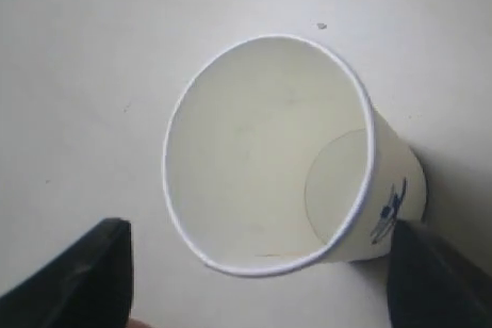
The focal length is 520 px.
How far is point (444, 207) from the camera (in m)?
0.204
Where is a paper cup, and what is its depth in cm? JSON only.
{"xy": [287, 175], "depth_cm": 23.2}
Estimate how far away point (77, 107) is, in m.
0.356
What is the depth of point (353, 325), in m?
0.210
